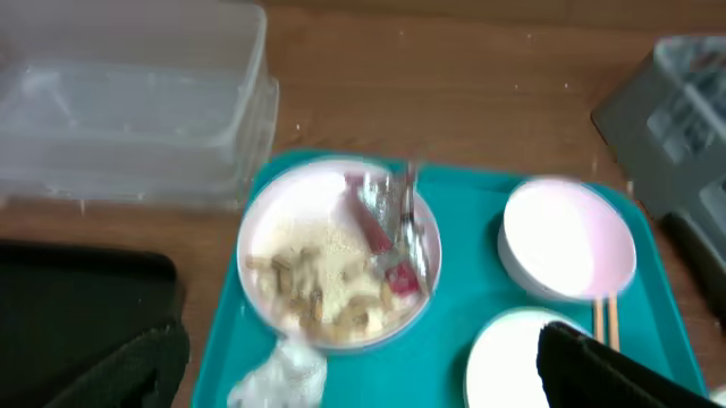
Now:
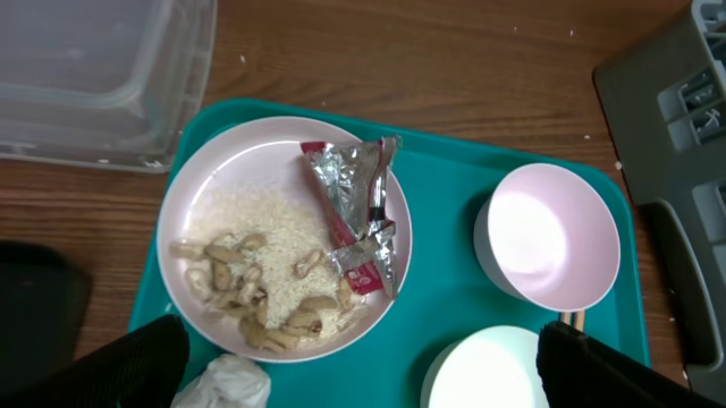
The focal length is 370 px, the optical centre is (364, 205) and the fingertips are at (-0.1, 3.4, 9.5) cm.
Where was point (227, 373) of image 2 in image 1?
[291, 348]
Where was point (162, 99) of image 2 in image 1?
[242, 155]
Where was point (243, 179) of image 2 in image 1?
[300, 208]
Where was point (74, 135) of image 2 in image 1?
[182, 179]
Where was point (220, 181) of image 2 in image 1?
[283, 210]
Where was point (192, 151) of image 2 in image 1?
[261, 187]
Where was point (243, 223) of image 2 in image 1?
[301, 241]
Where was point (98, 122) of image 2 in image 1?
[203, 163]
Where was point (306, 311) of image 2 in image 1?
[355, 305]
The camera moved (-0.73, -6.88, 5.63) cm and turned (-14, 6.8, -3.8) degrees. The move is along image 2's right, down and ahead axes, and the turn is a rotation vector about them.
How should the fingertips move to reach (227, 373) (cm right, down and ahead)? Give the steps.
Match in image 1: (291, 348)
Lens distortion: small
With the camera's turn undone = (291, 348) rotated by (14, -6.8, 3.8) degrees = (244, 248)
Parallax in y = 248 - 373 = -125 px
Pixels from centre = 248 - 205 = 43 px
Depth = (focal length × move down - pixels from centre × move ahead) / parallax = (370 × (-6.88) - 43 × 5.63) / (-125) = (-2545.6 - 242.09) / (-125) = -2787.69 / (-125) = 22.3 cm
Right of the camera = (x - centre x) × depth / focal length = (227 - 364) × 22.3 / 370 = -8.3 cm
Down from the camera = (y - centre y) × depth / focal length = (373 - 205) × 22.3 / 370 = 10.1 cm
Offset = (right, down, depth) - fingertips = (-8.3, 10.1, 22.3) - (-0.1, 3.4, 9.5) = (-8.2, 6.7, 12.8) cm
Is that point where the fingertips would close? no
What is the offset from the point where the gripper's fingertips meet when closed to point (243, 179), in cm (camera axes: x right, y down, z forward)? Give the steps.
Match in image 1: (300, 208)
Lens distortion: small
With the camera's turn undone = (300, 208) rotated by (14, -6.8, 3.8) degrees = (254, 109)
Parallax in y = 109 - 179 = -70 px
Pixels from centre = 109 - 205 = -96 px
Depth = (focal length × move down - pixels from centre × move ahead) / parallax = (370 × (-6.88) - (-96) × 5.63) / (-70) = (-2545.6 - (-540.48)) / (-70) = -2005.12 / (-70) = 28.6 cm
Right of the camera = (x - centre x) × depth / focal length = (243 - 364) × 28.6 / 370 = -9.4 cm
Down from the camera = (y - centre y) × depth / focal length = (179 - 205) × 28.6 / 370 = -2.0 cm
Offset = (right, down, depth) - fingertips = (-9.4, -2.0, 28.6) - (-0.1, 3.4, 9.5) = (-9.3, -5.4, 19.1) cm
Is that point where the fingertips would close? no
